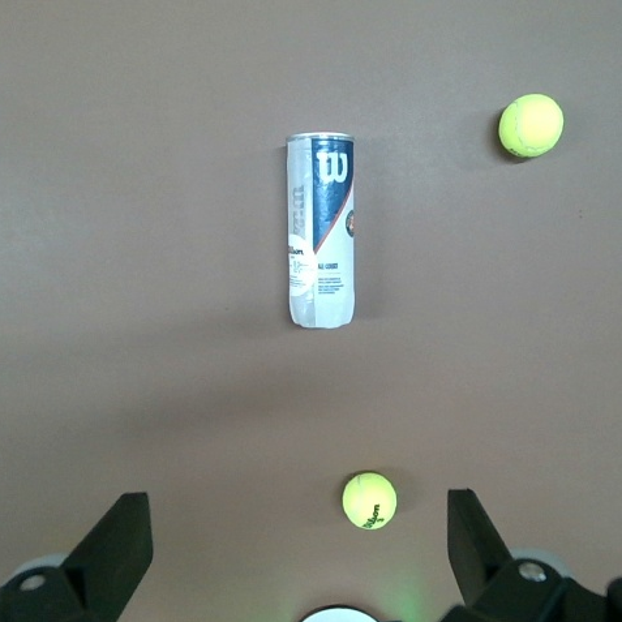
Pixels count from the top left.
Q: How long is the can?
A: 20.9 centimetres
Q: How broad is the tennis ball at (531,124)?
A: 6.5 centimetres
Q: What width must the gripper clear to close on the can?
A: 7.2 centimetres
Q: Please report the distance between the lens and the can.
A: 52.5 centimetres
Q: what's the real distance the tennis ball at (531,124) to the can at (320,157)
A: 23.2 centimetres
